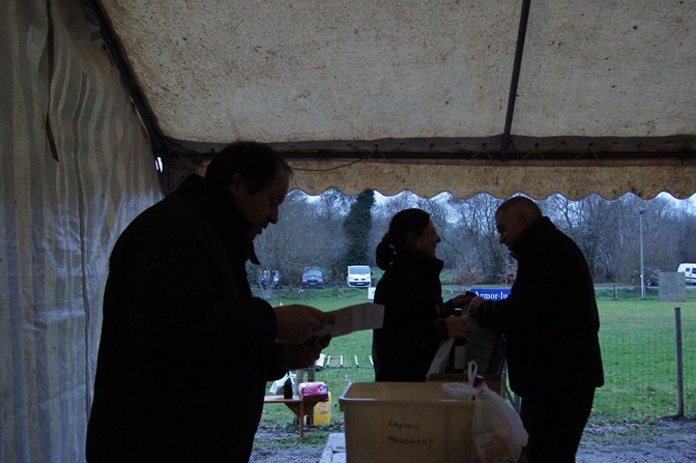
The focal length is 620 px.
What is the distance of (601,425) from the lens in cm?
610

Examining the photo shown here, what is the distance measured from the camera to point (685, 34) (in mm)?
2697

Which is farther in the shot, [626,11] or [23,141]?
[626,11]

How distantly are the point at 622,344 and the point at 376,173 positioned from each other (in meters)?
5.76

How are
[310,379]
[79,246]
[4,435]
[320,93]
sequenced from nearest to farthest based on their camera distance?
[4,435], [79,246], [320,93], [310,379]

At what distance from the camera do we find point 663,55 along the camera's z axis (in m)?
2.80

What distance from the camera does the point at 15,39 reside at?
205 centimetres

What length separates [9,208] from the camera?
1.99 meters

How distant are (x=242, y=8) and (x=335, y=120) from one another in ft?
2.68

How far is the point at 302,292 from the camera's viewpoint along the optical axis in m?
5.05

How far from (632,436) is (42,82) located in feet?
18.0

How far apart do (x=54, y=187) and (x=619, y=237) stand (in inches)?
200

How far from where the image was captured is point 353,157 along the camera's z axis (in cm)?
351

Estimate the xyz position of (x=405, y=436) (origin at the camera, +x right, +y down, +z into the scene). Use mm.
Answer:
(143, 506, 1505)

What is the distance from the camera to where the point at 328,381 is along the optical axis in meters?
7.17

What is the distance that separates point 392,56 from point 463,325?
128 centimetres

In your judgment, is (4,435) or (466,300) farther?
(466,300)

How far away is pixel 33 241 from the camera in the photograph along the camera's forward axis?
2157 millimetres

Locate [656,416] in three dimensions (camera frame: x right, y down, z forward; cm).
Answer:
(323, 194, 622)

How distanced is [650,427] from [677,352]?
0.96 m

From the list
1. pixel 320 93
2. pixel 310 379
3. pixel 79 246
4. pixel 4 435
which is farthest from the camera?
pixel 310 379

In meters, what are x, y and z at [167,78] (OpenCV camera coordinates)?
(-0.84, -0.71, 3.02)

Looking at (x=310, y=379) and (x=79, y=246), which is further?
(x=310, y=379)
